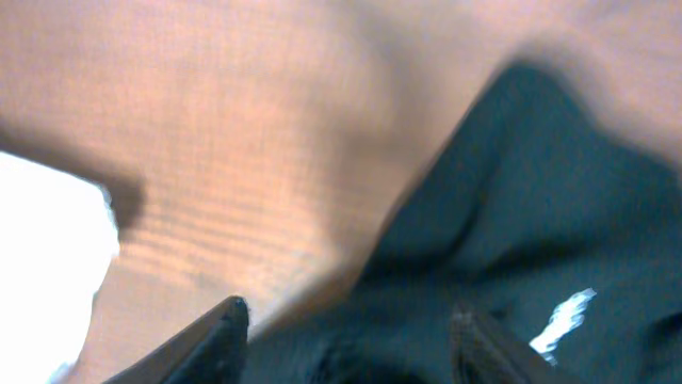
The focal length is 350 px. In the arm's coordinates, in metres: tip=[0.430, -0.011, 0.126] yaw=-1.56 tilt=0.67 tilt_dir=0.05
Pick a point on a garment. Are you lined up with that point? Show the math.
Garment: at (536, 223)
Going straight down, the gripper lands at: (349, 287)
Gap right in the image ≈ 0.132 m
Gap up in the image ≈ 0.045 m
Image right, in the arm's axes = (cos(yaw), sin(yaw)) = (cos(-1.56), sin(-1.56)) = (0.011, -1.000)
Image up, in the arm's axes = (-sin(yaw), cos(yaw)) = (1.000, 0.011)
Move = gap right · image right + gap up · image up = 0.132 · (0.011, -1.000) + 0.045 · (1.000, 0.011) = (0.046, -0.132) m
Target = tip + move = (0.430, -0.011) + (0.046, -0.132) = (0.476, -0.143) m
Length of the move = √(0.046² + (-0.132)²) = 0.140 m
Lined up (within 0.02 m)? 0.140 ≥ 0.02, so no
